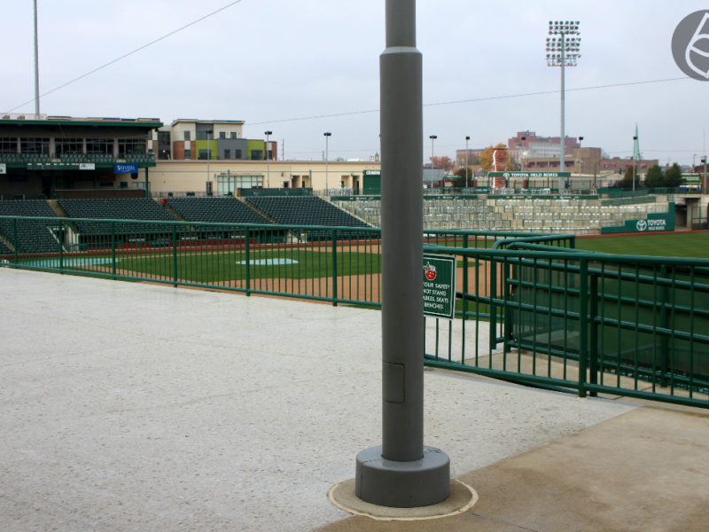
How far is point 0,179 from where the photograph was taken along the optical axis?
209 ft

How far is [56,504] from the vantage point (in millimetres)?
4500

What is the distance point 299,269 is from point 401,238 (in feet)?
29.3

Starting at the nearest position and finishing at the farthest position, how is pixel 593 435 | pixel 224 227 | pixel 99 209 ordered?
1. pixel 593 435
2. pixel 224 227
3. pixel 99 209

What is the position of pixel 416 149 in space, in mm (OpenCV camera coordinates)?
(354, -660, 4410)

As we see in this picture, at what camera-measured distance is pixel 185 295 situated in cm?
1386

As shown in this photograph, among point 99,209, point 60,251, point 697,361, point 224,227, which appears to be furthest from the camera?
point 99,209

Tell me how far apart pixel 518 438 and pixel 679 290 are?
7.82ft

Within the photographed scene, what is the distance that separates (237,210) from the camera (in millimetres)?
60625

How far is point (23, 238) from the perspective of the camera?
19.1m

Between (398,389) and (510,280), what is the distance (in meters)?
3.81

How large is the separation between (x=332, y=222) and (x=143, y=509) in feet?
179

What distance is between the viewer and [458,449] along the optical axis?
543cm

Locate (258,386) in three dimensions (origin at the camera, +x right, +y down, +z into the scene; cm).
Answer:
(-90, 112, 728)

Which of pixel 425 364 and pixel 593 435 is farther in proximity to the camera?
pixel 425 364

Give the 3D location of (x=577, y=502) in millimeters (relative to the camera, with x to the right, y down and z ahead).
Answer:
(1263, 1338, 4410)

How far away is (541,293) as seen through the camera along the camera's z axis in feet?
24.6

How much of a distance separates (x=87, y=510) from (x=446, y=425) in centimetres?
275

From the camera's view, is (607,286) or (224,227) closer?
(607,286)

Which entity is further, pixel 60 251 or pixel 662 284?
pixel 60 251

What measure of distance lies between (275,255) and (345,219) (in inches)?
1845

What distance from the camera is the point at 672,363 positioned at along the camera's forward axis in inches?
256

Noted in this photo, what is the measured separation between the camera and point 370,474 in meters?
4.45
